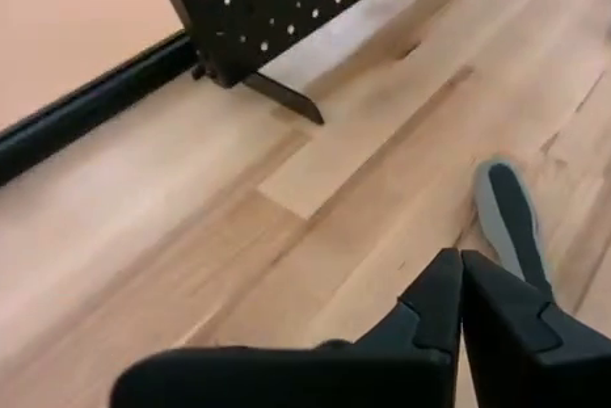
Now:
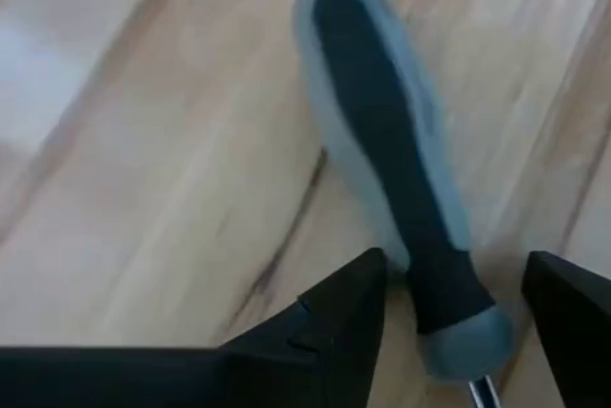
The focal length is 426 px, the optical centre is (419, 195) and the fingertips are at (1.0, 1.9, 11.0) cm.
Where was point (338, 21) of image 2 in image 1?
[500, 177]
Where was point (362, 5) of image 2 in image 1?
[512, 172]
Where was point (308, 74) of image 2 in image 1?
[480, 195]
